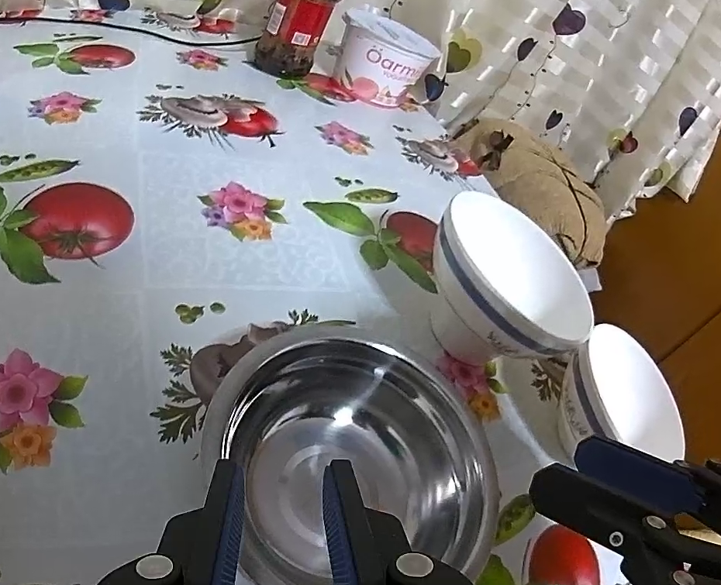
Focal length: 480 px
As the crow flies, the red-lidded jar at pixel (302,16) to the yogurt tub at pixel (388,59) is 10 cm.
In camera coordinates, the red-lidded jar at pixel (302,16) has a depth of 42 cm.
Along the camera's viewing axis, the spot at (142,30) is 44 cm out.
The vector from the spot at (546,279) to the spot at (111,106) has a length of 34 cm.
